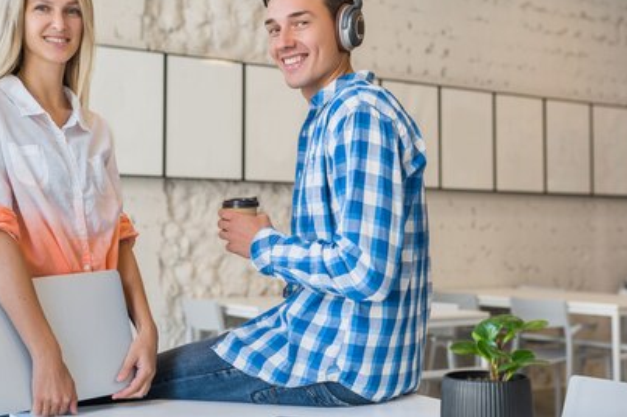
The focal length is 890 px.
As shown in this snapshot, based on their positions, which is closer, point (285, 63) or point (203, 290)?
point (285, 63)

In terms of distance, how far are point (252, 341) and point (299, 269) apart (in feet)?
0.80

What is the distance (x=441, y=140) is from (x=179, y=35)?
1957mm

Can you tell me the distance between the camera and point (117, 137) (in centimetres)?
468

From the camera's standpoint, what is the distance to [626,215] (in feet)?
23.3

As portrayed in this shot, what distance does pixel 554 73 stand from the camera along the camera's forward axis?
22.0 feet

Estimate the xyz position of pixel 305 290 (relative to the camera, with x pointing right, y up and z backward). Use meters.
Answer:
(-0.01, -0.15, -1.59)

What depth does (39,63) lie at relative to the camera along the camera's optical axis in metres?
1.75

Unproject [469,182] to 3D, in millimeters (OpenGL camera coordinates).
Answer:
(1057, 175, -6095)

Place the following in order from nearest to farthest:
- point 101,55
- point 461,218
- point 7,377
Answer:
point 7,377 → point 101,55 → point 461,218

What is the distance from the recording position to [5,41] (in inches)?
67.4

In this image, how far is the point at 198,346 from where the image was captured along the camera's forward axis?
1.74 m

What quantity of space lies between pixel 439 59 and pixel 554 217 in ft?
5.03

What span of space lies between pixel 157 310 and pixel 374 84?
3.49 metres

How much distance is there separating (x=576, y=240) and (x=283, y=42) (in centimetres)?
553

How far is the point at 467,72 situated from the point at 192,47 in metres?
2.13

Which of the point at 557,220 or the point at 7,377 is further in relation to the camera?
the point at 557,220

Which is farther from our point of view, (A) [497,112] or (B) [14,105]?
(A) [497,112]

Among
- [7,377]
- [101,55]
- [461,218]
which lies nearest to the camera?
[7,377]

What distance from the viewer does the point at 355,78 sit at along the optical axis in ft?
5.22

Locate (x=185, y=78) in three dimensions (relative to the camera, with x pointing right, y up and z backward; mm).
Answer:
(-711, 724, -4924)

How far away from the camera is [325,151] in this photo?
153 centimetres

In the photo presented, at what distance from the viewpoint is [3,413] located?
1.49m
